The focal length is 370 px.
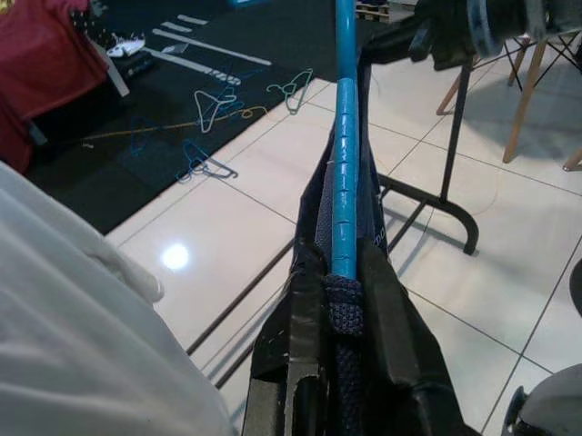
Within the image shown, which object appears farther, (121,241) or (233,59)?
(233,59)

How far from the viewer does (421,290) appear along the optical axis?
92.8cm

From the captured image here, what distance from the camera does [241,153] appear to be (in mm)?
1318

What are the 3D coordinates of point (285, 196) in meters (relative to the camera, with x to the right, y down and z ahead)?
(-0.028, -0.070, 1.167)

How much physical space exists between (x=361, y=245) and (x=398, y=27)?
24.1 cm

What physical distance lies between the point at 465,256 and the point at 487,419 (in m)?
0.39

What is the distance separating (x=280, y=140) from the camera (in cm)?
134.1

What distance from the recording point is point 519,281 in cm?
91.8

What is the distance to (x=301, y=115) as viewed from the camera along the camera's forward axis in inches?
56.01

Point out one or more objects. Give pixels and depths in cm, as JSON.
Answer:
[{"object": "blue bar", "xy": [345, 173], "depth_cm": 11.8}]

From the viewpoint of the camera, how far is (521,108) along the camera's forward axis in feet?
3.62

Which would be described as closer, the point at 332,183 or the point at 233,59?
the point at 332,183

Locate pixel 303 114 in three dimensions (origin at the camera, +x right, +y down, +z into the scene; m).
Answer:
(0.035, -0.402, 1.425)

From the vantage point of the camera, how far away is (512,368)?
798 mm

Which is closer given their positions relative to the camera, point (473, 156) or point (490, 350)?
point (490, 350)

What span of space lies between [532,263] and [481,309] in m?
0.20

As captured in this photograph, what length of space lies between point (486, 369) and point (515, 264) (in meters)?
0.29

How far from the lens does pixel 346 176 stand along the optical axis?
0.383 ft
